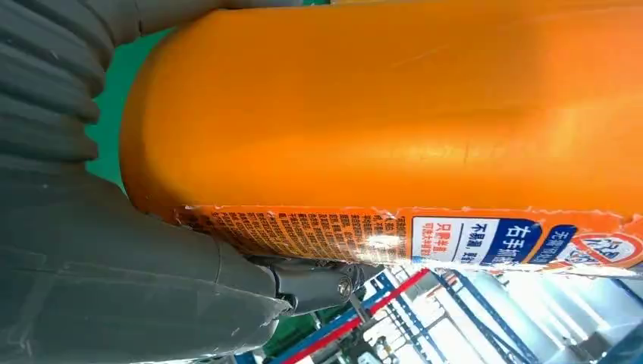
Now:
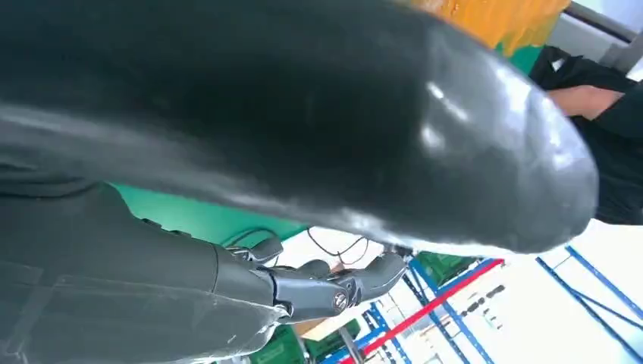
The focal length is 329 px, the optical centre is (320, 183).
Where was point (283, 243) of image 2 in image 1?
hidden
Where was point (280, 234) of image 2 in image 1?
hidden
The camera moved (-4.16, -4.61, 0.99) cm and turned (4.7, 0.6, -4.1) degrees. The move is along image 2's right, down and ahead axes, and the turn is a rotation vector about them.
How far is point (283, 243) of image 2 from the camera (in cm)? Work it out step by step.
Match in image 1: hidden, so can't triangulate
Estimated depth ≈ 77.2 cm
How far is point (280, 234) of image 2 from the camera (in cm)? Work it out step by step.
Match in image 1: hidden, so can't triangulate
Estimated depth ≈ 74.3 cm
